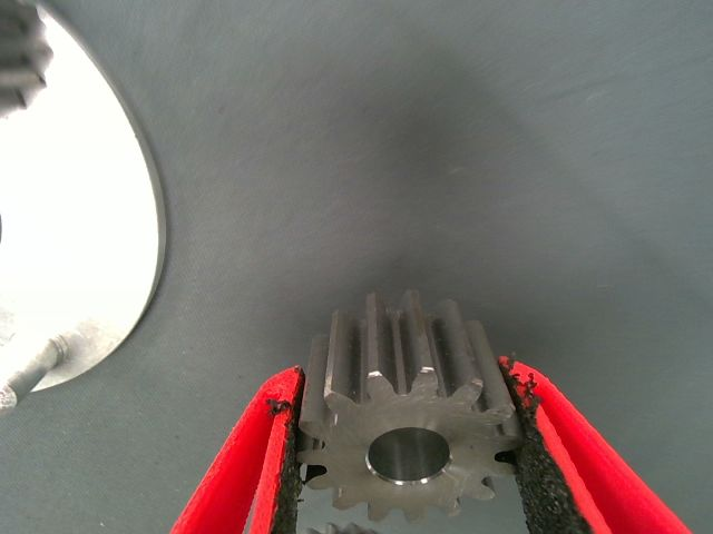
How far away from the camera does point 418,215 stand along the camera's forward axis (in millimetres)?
144

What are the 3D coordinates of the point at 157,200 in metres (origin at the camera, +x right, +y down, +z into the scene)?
(-0.062, -0.018, 0.127)

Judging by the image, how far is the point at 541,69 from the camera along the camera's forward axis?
127 millimetres

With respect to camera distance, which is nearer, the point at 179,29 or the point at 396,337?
the point at 396,337

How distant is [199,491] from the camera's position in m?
0.062

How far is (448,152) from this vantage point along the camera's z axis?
0.135 m

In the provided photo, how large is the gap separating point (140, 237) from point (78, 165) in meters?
0.025

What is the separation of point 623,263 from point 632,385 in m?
0.061

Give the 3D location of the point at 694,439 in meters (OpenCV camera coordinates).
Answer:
(0.153, 0.083, 0.196)

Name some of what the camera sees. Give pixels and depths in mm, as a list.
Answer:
- peg (35,367): 133 mm
- smaller gear (407,434): 83 mm

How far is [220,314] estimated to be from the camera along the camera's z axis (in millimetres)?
153

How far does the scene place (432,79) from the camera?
12.6 cm

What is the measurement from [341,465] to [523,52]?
121 millimetres

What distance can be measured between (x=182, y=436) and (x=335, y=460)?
124mm

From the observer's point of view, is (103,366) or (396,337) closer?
(396,337)

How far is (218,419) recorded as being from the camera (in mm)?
173

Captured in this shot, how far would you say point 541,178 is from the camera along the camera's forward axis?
0.462 feet

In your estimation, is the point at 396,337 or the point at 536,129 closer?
the point at 396,337
